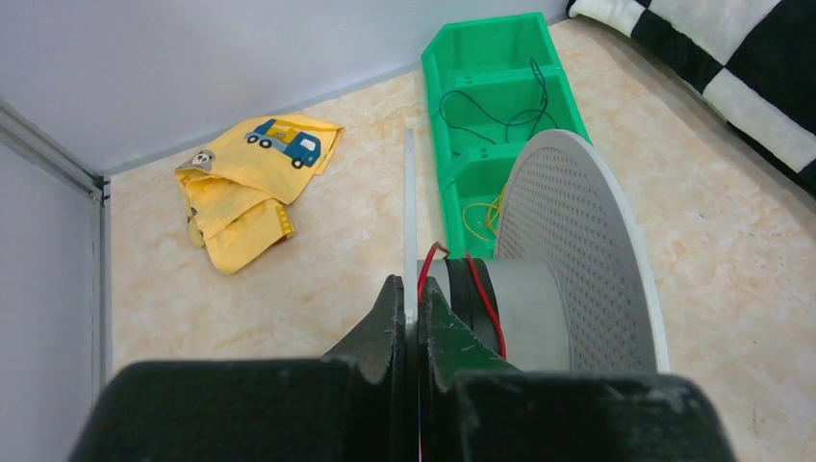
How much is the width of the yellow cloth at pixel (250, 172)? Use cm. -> That'd be about 25.6 cm.
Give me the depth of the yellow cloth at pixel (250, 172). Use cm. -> About 56.3 cm from the camera.
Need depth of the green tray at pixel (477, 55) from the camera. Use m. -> Looks like 0.639 m.
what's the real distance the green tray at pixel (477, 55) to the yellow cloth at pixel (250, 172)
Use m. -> Somewhere around 0.381 m.
